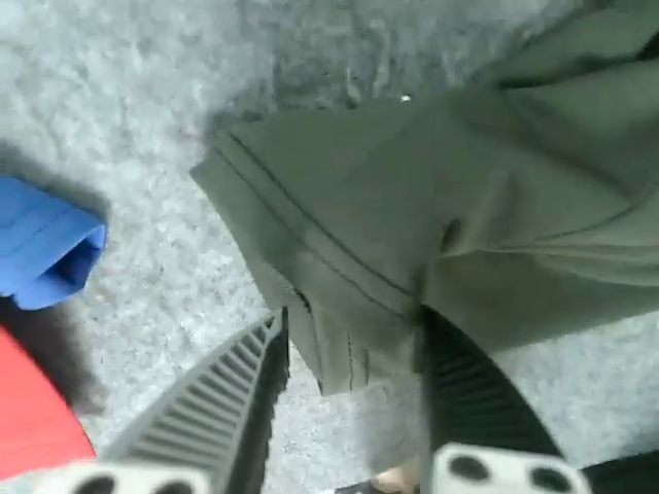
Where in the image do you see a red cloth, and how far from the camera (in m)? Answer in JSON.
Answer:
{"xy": [32, 422], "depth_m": 0.186}

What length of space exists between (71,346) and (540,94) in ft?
0.676

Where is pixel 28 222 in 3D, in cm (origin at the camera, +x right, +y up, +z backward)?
(-9.7, 0.8, -15.2)

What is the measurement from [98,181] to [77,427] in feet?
0.348

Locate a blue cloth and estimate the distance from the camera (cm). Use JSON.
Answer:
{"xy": [46, 247], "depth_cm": 15.3}

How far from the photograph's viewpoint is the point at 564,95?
0.467 feet

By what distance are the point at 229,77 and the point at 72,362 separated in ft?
0.471

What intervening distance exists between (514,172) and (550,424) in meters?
0.168

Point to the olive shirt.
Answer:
(412, 205)

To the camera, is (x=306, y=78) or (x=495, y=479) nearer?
(x=495, y=479)

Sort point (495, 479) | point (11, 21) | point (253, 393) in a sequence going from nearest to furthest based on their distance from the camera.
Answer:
1. point (495, 479)
2. point (253, 393)
3. point (11, 21)

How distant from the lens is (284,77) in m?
0.154

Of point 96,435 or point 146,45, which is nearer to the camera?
point 146,45

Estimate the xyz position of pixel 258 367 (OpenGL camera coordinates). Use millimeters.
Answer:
(-15, -27, -103)

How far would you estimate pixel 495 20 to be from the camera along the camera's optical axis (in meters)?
0.150

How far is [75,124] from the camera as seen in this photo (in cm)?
15.8

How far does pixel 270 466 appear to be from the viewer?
0.241m

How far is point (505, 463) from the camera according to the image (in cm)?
7.4

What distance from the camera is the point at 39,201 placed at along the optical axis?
0.507ft

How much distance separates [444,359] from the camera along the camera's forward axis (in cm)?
10.5
